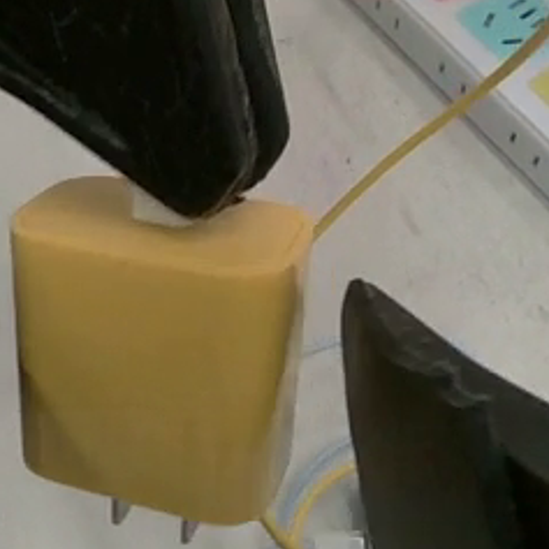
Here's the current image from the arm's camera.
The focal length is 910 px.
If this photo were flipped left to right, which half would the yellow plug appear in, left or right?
Right.
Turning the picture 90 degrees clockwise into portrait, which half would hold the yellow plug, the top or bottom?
Top.
